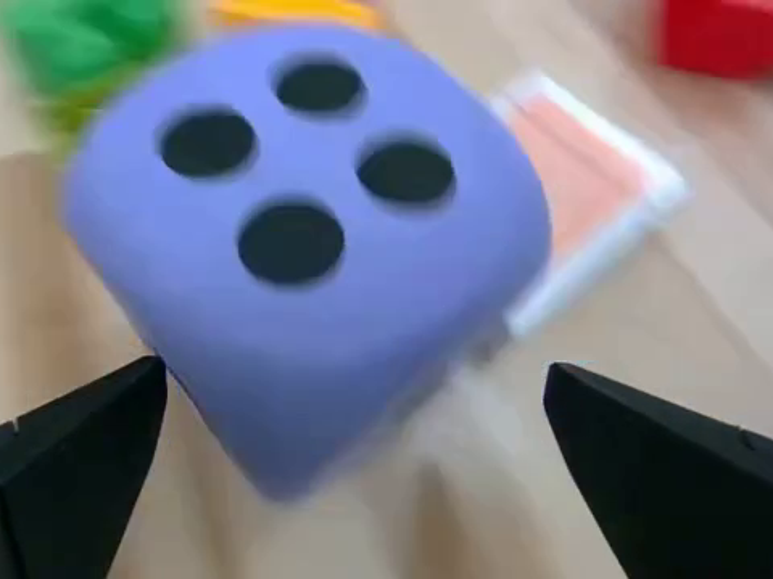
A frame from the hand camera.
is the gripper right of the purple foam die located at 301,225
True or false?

True

